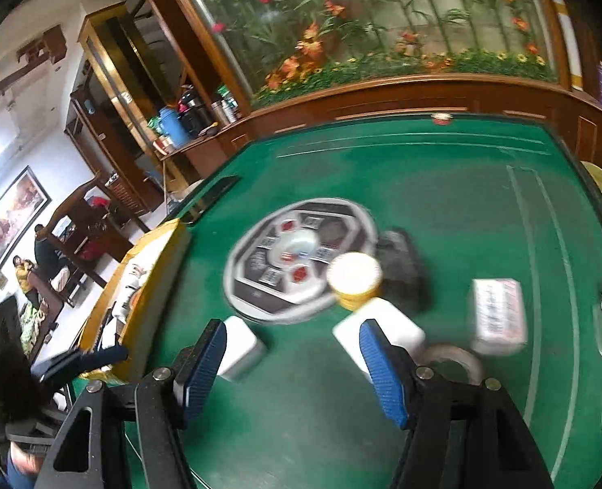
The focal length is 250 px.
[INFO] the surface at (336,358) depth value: 18 centimeters
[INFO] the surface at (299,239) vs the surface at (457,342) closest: the surface at (457,342)
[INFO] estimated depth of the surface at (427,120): 43 centimeters
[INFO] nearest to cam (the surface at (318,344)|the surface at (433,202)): the surface at (318,344)
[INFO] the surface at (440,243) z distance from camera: 22 centimeters
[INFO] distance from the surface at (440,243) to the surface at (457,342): 10 centimeters
